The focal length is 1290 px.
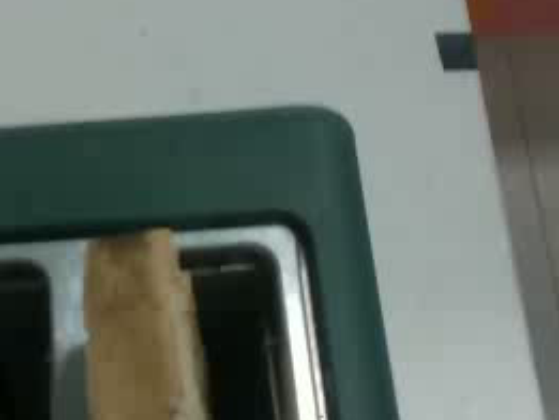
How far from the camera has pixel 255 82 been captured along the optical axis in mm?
483

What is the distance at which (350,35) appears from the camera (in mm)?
496

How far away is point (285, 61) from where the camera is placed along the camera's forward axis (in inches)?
19.28

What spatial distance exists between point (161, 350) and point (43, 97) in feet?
0.899

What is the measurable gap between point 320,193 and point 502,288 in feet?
0.679

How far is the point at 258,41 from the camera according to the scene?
49.3 cm

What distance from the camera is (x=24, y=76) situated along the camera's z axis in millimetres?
481

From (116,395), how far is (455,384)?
236 mm

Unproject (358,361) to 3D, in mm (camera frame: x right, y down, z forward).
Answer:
(15, 29, 253)

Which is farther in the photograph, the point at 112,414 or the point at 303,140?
the point at 303,140

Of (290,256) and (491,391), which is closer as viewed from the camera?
(290,256)

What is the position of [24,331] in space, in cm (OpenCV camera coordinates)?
(-5.1, 2.4, 25.3)

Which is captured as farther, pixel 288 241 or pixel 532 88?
pixel 532 88

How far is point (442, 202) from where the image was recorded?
467 mm

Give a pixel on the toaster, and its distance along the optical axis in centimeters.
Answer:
(95, 163), 25.6 centimeters

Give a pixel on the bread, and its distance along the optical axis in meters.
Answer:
(146,412), 0.213 meters

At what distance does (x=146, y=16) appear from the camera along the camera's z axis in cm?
49.6

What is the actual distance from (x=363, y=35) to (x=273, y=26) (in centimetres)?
3.4

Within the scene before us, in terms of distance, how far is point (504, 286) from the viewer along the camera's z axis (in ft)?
1.486
